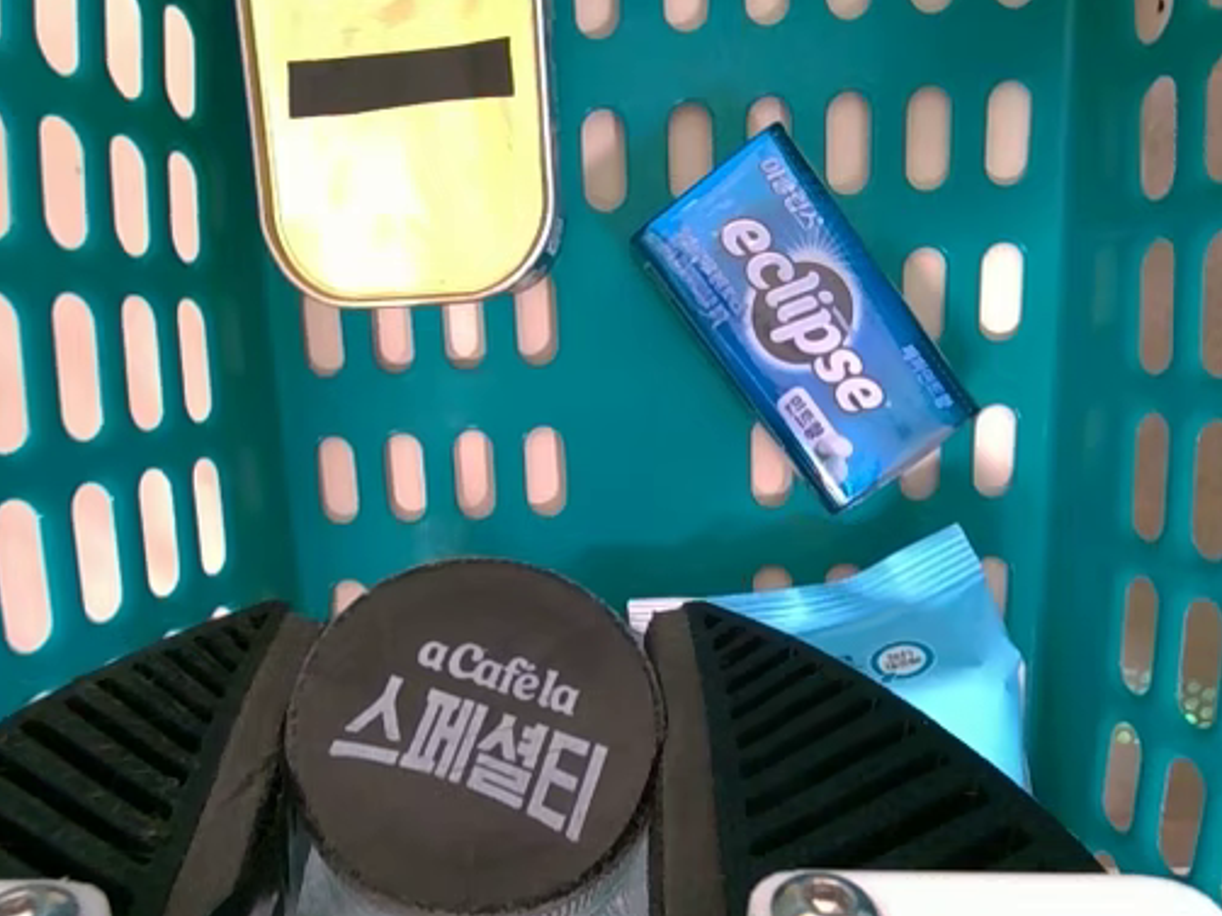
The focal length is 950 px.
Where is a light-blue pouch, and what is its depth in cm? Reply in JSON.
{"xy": [897, 632], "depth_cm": 21.2}
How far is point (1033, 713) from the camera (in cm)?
23.8
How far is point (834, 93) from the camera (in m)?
0.21
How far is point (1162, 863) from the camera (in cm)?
19.6
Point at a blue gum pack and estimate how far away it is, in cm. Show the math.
Position in the image: (810, 314)
Endpoints: (702, 180), (907, 470)
Size in the image = √((907 − 702)² + (470 − 180)²) = 355 px
Real size ≈ 7.6 cm
Distance from the camera = focal length × real size ÷ size in the image = 950 × 7.6 ÷ 355 = 20.3 cm
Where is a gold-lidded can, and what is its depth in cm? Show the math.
Position in the image: (399, 139)
Endpoints: (254, 147), (553, 131)
Size in the image = √((553 − 254)² + (147 − 131)²) = 299 px
Real size ≈ 5.6 cm
Distance from the camera = focal length × real size ÷ size in the image = 950 × 5.6 ÷ 299 = 17.8 cm
